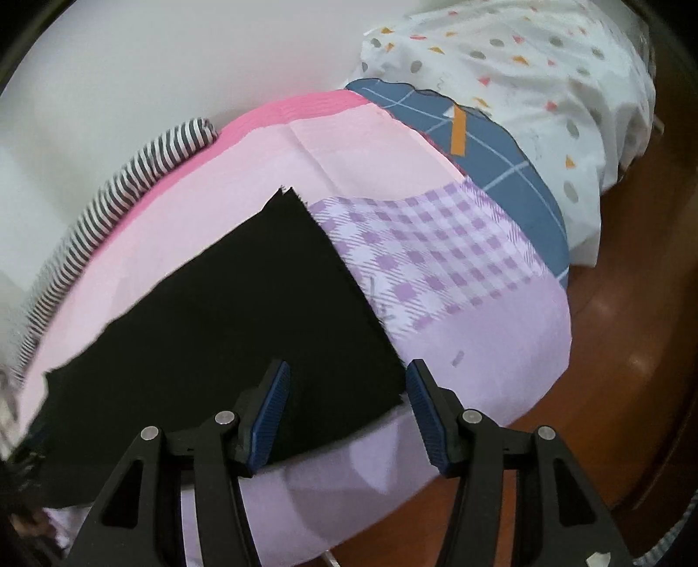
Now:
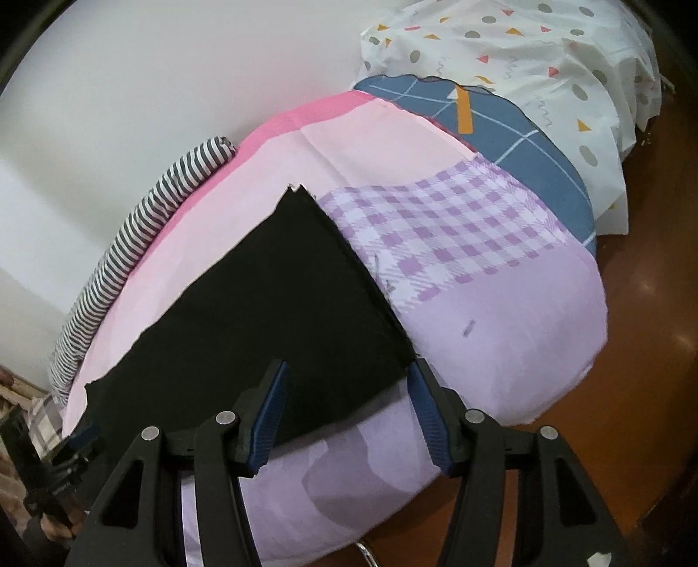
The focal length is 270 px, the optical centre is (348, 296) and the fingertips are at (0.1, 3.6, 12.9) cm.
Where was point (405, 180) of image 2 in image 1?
[395, 195]
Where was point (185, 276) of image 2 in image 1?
[156, 267]
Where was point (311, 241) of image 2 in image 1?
[303, 252]
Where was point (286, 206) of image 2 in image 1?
[275, 208]
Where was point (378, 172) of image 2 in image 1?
[369, 184]
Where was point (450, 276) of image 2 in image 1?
[441, 305]
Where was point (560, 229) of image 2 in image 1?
[538, 263]
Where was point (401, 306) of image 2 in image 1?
[395, 333]
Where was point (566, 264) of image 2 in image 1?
[541, 297]
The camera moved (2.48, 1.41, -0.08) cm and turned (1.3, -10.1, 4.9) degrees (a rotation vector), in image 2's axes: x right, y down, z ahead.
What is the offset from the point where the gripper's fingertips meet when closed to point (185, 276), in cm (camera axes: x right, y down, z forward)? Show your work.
In image 1: (156, 267)
Lens distortion: too large to triangulate
Depth ~ 28.0 cm
Right of the camera ~ -19.6 cm
Down from the camera ~ -2.4 cm
From the fingertips = (right, down, depth) - fingertips = (-19.6, -2.4, 28.0) - (0.1, 3.6, 12.9) = (-19.7, -6.0, 15.1) cm
Would closing now pinch that exact spot? no
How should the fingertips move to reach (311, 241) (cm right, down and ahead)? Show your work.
In image 1: (303, 252)
Lens distortion: small
Without the rotation = (303, 252) rotated by (-1.3, 10.1, -4.9) degrees = (348, 261)
Parallax in x = 348 - 311 = 37 px
Pixels from centre = 348 - 348 = 0 px
Depth = (focal length * move right - pixels from centre * move ahead) / parallax = (270 * 2.48 - 0 * (-0.08)) / 37 = (669.6 - 0) / 37 = 669.6 / 37 = 18.1 cm
Right of the camera = (x - centre x) * depth / focal length = (311 - 348) * 18.1 / 270 = -2.5 cm
Down from the camera = (y - centre y) * depth / focal length = (241 - 296) * 18.1 / 270 = -3.7 cm
From the fingertips = (right, down, depth) - fingertips = (-2.5, -3.7, 18.1) - (0.1, 3.6, 12.9) = (-2.6, -7.3, 5.2) cm
Would closing now pinch that exact spot? no
